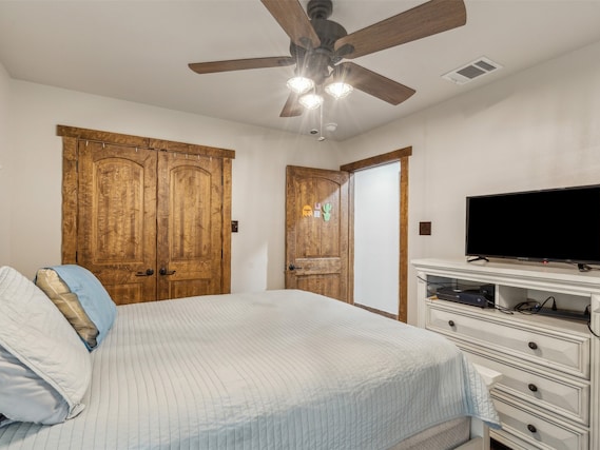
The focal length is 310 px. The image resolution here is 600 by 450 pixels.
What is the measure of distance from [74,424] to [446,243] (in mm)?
3003

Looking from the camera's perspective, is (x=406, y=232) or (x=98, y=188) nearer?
(x=98, y=188)

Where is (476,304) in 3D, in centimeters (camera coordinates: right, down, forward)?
(125, 56, 227)

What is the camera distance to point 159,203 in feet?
10.3

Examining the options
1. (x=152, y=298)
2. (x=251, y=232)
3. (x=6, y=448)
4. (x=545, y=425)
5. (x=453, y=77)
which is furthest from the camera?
(x=251, y=232)

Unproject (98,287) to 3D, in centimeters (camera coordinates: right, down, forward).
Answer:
(-111, 34, 165)

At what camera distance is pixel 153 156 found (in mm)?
3133

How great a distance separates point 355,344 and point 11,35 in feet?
9.46

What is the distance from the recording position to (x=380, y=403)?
46.6 inches

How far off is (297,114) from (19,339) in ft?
6.96

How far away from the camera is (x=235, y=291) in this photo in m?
3.59

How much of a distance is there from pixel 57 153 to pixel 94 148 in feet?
0.98

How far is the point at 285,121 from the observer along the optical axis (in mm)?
3626

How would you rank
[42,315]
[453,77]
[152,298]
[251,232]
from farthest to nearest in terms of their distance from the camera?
[251,232], [152,298], [453,77], [42,315]

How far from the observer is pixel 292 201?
3902mm

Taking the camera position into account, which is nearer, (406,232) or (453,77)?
(453,77)

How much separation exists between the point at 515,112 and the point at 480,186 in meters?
0.62

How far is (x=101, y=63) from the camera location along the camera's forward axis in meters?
2.34

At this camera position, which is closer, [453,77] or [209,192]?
[453,77]

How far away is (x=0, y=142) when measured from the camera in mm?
2360

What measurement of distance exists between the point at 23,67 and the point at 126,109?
801 millimetres

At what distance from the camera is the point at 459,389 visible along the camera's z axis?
4.73 feet

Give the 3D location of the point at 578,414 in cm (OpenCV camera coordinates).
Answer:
(149, 102, 173)
